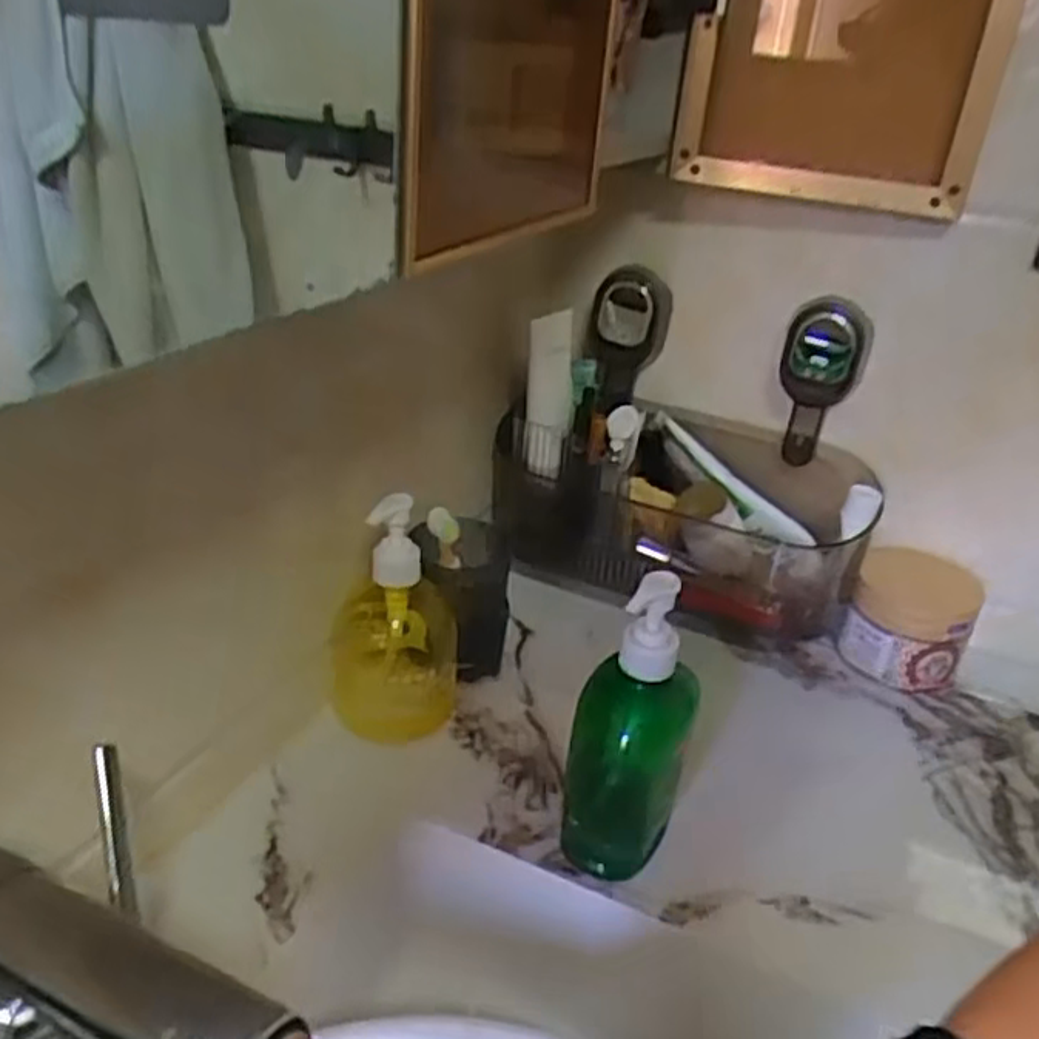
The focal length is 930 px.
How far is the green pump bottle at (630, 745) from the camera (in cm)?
52.8
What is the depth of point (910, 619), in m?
0.707
